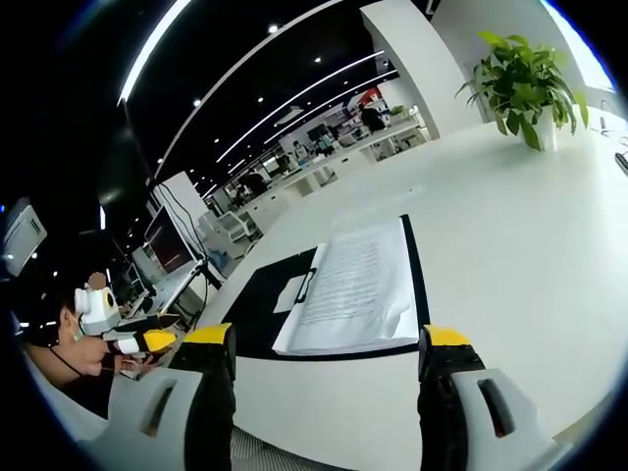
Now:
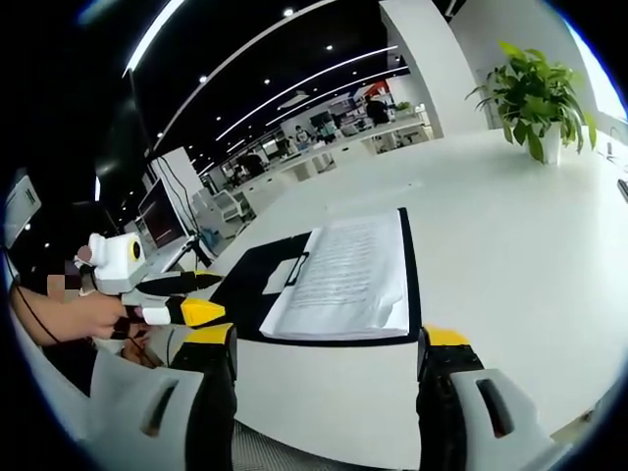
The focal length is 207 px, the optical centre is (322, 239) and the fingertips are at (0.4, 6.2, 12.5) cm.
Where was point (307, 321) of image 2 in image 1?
[318, 336]
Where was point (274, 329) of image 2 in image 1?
[286, 346]
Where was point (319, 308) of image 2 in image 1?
[329, 323]
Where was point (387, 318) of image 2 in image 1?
[395, 328]
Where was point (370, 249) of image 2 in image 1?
[375, 260]
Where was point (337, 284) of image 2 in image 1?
[345, 297]
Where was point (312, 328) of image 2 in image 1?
[323, 343]
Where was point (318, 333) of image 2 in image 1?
[329, 347]
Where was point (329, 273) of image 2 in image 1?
[337, 287]
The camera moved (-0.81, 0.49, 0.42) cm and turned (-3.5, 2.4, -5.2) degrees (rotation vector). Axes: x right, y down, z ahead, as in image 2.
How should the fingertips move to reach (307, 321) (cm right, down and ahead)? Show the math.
Same point in image 1: (318, 336)
Lens distortion: small
Without the rotation = (318, 336) rotated by (3.5, -2.4, 5.2) degrees = (302, 320)
Parallax in x = 302 − 307 = -5 px, too small to triangulate
Depth ≈ 27.1 cm
Right of the camera ≈ -2.1 cm
Down from the camera ≈ 11.3 cm
Offset = (right, down, depth) − fingertips = (-2.1, 11.3, 27.1) − (0.4, 6.2, 12.5) = (-2.5, 5.1, 14.6) cm
If I closed now, would that point be between the fingertips? no
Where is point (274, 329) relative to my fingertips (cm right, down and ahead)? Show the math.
Same point in image 1: (286, 346)
Lens distortion: too large to triangulate
Depth ≈ 28.5 cm
Right of the camera ≈ -7.3 cm
Down from the camera ≈ 13.5 cm
Offset = (right, down, depth) − fingertips = (-7.3, 13.5, 28.5) − (0.4, 6.2, 12.5) = (-7.7, 7.3, 16.0) cm
If I closed now, would that point be between the fingertips? no
